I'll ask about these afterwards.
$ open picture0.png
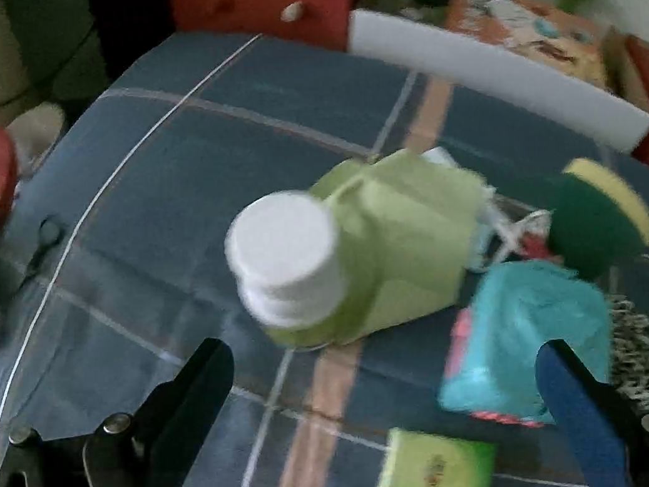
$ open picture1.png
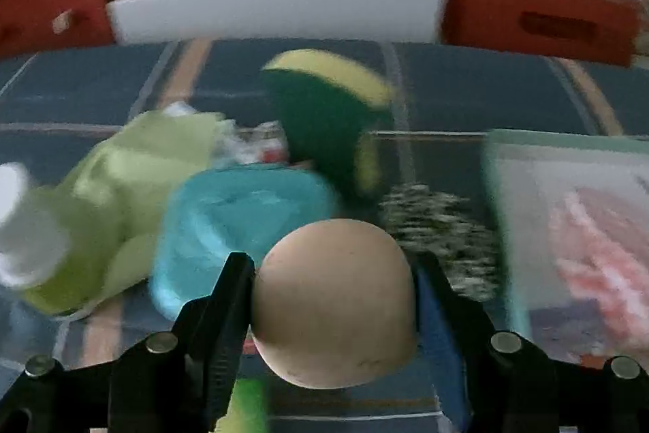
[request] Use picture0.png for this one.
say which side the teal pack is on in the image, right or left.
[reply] Right
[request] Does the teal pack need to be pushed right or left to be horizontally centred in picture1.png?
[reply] Right
